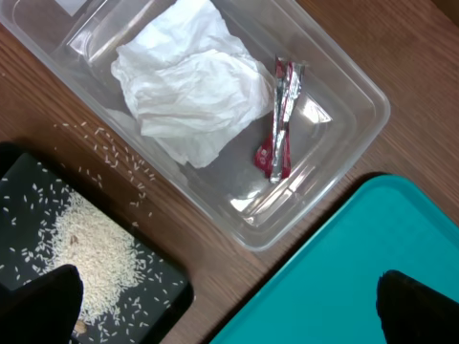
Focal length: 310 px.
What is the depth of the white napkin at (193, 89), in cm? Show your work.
Real span ~ 15.6 cm
Edge pixels: (144, 29), (233, 137)
Apparent span = sqrt((233 - 144)**2 + (137 - 29)**2) = 140 px
Depth = focal length * real span / apparent span = 310 * 15.6 / 140 = 34.5 cm
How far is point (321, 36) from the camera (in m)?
0.265
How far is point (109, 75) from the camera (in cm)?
35.6
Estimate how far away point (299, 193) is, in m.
0.376
